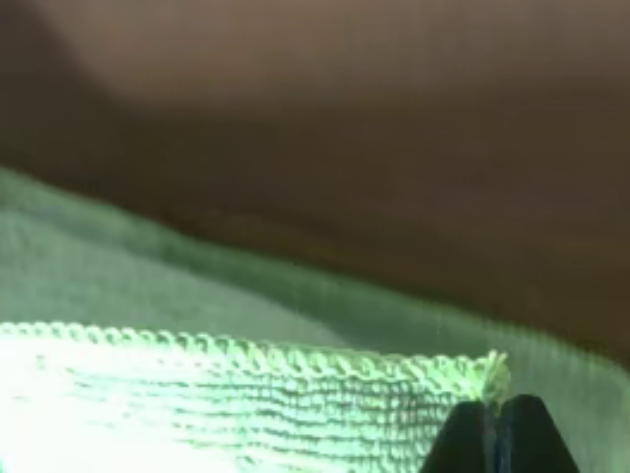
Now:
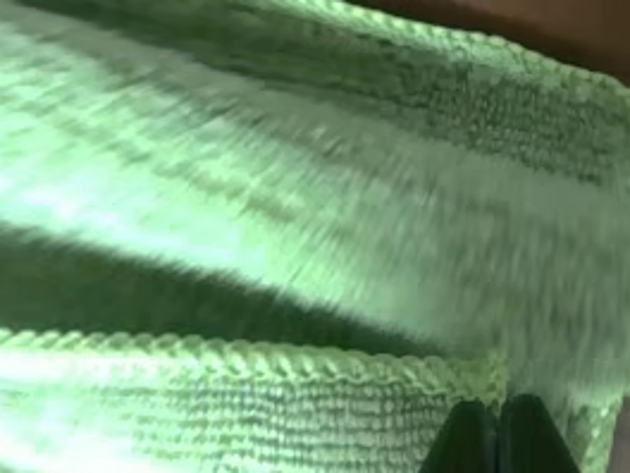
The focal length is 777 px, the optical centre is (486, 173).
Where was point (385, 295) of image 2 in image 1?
hidden
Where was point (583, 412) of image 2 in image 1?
out of view
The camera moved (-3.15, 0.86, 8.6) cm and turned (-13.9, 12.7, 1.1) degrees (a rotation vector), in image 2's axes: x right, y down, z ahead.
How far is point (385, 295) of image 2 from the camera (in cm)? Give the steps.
Match in image 1: hidden, so can't triangulate
Depth: about 12.2 cm
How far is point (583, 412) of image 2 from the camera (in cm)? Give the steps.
Match in image 1: out of view, so can't triangulate
Depth: about 12.5 cm
